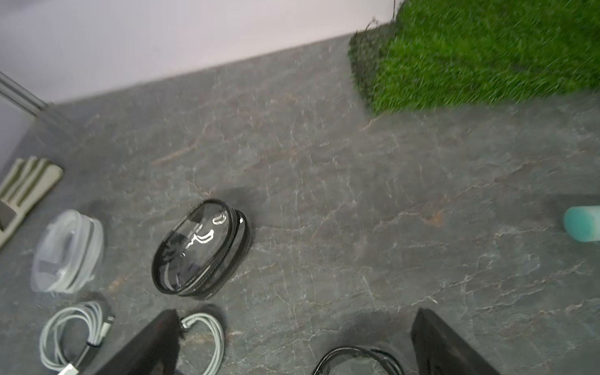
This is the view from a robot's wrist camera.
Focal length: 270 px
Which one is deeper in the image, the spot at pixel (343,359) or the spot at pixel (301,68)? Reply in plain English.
The spot at pixel (301,68), I'd say.

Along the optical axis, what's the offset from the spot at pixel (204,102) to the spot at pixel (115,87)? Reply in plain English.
Estimated 0.114 m.

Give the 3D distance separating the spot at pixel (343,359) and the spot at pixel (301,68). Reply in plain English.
Approximately 0.369 m.

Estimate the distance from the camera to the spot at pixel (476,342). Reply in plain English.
Approximately 0.224 m.

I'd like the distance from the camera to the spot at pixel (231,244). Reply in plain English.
Somewhere near 0.288 m.

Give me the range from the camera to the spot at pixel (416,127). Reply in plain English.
Around 0.323 m.

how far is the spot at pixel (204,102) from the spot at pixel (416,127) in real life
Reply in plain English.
Best guess: 0.341 m.

